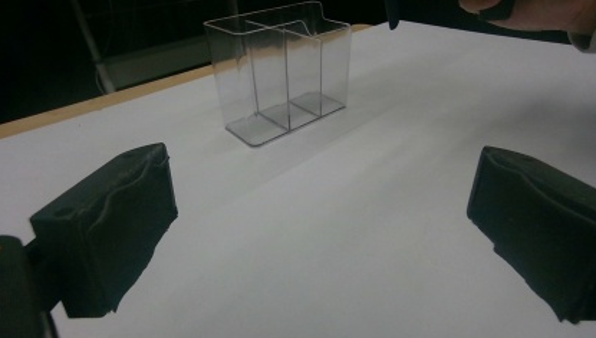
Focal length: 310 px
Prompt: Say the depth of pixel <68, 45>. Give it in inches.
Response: Close to 55.8 in.

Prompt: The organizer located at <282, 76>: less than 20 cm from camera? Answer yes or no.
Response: No

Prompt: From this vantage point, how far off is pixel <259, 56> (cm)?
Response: Roughly 24.9 cm.

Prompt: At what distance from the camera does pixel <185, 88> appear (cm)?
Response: The depth is 42.3 cm.

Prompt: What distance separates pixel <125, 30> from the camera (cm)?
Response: Estimated at 153.4 cm.

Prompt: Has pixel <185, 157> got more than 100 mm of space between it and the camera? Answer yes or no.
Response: Yes

